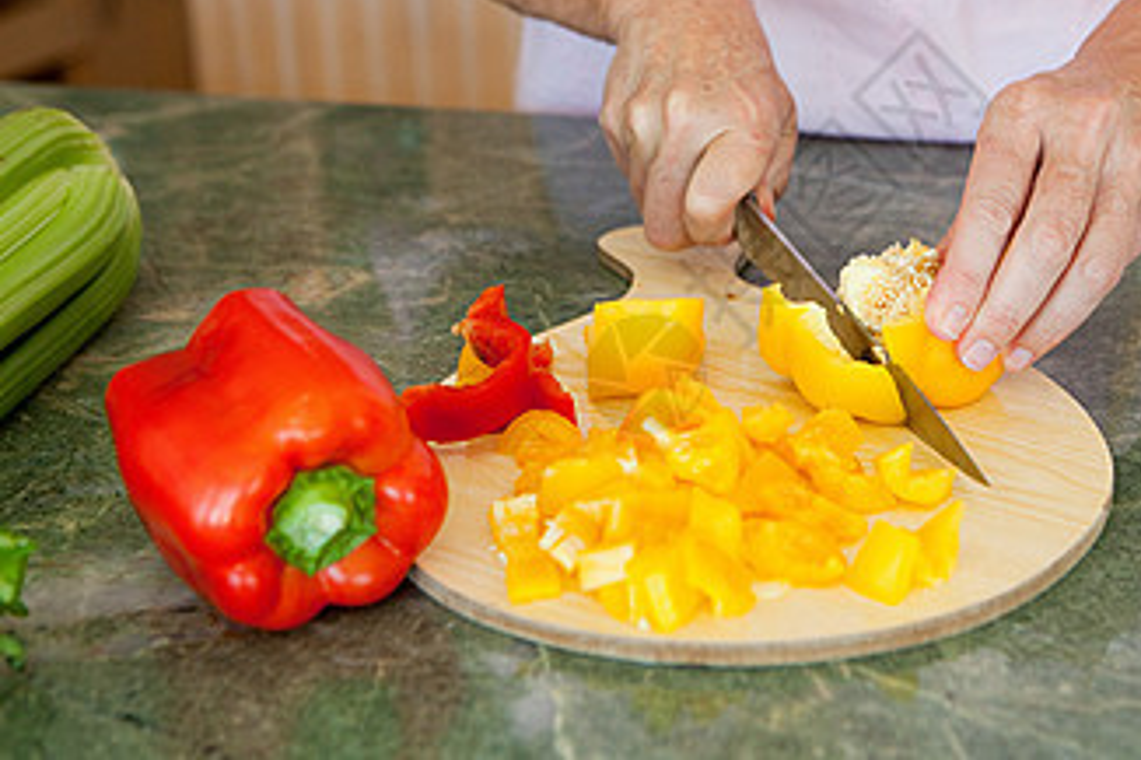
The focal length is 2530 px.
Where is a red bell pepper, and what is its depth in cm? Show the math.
Position in the image: (274, 464)
Edge pixels: (159, 355), (397, 583)
Apparent size = sqrt((397 - 159)^2 + (583 - 355)^2) = 330 px
Real size ≈ 11.1 cm
Distance from the camera = focal length * real size / apparent size = 2530 * 11.1 / 330 = 85.1 cm
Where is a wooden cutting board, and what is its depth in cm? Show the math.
Position in the image: (799, 621)
Edge pixels: (449, 502), (1107, 502)
Apparent size = 1107 - 449 = 658 px
Real size ≈ 23.7 cm
Distance from the camera = focal length * real size / apparent size = 2530 * 23.7 / 658 = 91.1 cm
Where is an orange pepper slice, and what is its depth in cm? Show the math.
Position in the image: (642, 344)
Edge pixels: (586, 365), (701, 320)
Apparent size = sqrt((701 - 586)^2 + (365 - 320)^2) = 123 px
Real size ≈ 4.9 cm
Distance from the camera = focal length * real size / apparent size = 2530 * 4.9 / 123 = 100.8 cm
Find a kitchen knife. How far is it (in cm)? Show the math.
Position in the image: (845, 327)
Edge pixels: (740, 204), (988, 485)
Apparent size = sqrt((988 - 740)^2 + (485 - 204)^2) = 375 px
Real size ≈ 15.3 cm
Distance from the camera = focal length * real size / apparent size = 2530 * 15.3 / 375 = 103.2 cm
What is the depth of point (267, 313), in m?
0.908
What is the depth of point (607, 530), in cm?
88.0
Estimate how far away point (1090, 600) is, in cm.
88.1
